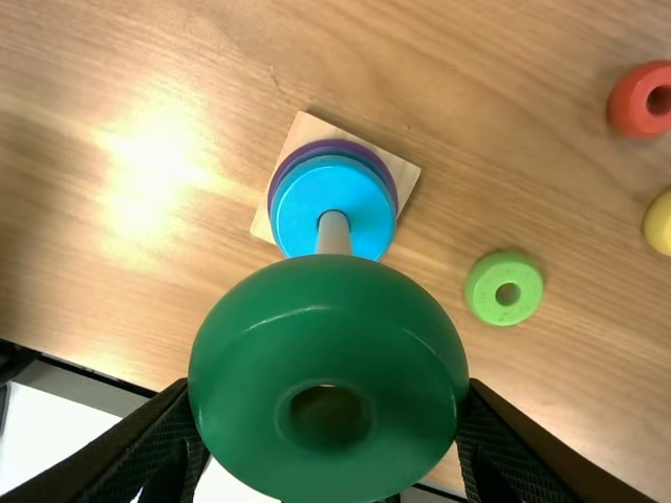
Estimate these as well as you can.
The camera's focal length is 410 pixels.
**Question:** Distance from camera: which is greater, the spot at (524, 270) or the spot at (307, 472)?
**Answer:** spot at (524, 270)

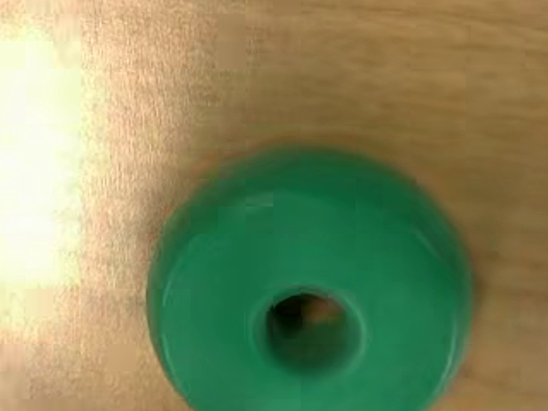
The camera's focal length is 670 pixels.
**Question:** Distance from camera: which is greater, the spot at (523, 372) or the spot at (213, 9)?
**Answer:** spot at (523, 372)

